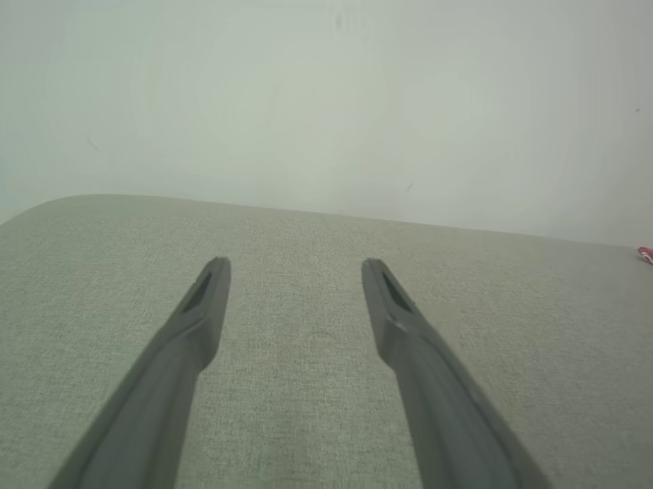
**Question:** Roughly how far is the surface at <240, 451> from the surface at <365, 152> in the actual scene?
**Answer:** 0.524 m

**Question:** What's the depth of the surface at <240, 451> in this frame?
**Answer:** 0.174 m

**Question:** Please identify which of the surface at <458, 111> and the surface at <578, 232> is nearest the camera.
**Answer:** the surface at <458, 111>

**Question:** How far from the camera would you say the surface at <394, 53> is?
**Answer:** 0.530 m

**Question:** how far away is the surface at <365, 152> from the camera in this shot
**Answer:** 0.604 m

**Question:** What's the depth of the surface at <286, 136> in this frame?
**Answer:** 0.570 m

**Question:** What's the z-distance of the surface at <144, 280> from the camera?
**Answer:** 0.269 m

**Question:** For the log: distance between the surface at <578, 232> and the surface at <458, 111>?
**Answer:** 0.398 m

